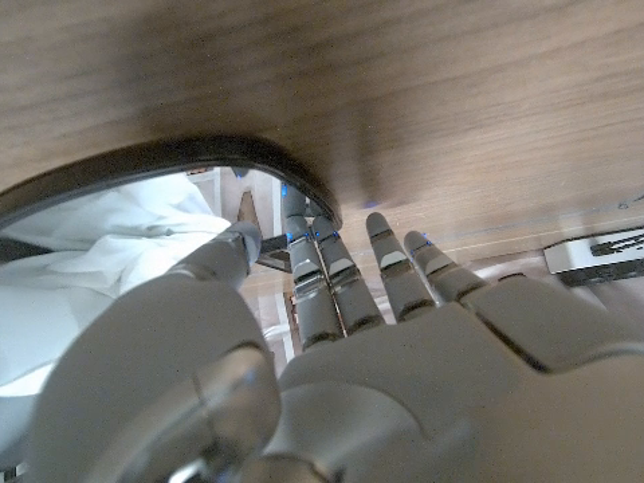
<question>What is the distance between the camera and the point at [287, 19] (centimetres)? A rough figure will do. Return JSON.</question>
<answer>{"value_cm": 6}</answer>
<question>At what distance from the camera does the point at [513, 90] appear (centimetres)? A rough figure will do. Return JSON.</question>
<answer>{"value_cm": 9}</answer>
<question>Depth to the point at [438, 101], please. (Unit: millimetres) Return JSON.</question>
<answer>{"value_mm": 92}</answer>
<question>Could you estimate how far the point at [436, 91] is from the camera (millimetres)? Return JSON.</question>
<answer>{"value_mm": 88}</answer>
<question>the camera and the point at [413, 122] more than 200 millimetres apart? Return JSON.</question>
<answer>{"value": false}</answer>
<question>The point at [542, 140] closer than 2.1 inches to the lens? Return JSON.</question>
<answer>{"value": false}</answer>
